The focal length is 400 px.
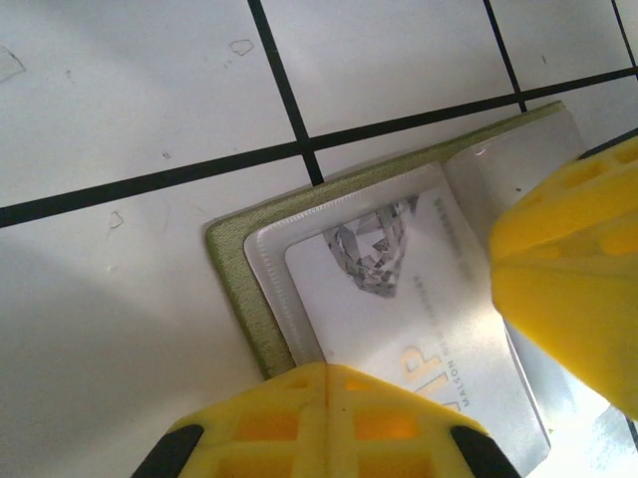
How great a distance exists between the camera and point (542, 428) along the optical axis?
0.403 ft

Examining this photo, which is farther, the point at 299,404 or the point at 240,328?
the point at 240,328

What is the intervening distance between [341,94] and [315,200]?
3.5cm

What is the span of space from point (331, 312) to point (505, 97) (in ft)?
0.370

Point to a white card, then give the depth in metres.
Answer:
[399,319], 0.105 metres

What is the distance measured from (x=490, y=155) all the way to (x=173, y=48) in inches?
3.96

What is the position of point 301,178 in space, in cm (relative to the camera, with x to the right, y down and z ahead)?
(-0.4, -1.7, 10.7)

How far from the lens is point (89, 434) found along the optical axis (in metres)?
0.078

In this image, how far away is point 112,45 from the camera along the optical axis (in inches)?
3.55

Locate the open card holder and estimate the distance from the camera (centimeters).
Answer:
[234, 288], 9.4 centimeters

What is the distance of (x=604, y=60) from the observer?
0.188 meters

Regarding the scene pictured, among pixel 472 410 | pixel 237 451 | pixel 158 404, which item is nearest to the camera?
pixel 237 451

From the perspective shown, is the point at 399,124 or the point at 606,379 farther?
the point at 399,124

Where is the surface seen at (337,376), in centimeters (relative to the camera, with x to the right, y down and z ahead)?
(0.4, 2.9, 8.3)

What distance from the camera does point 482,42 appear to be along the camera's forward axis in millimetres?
149

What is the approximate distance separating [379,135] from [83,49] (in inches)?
3.14

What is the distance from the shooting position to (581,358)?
3.10 inches

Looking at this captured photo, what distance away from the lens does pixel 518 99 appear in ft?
0.505

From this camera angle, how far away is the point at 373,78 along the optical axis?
4.84 inches
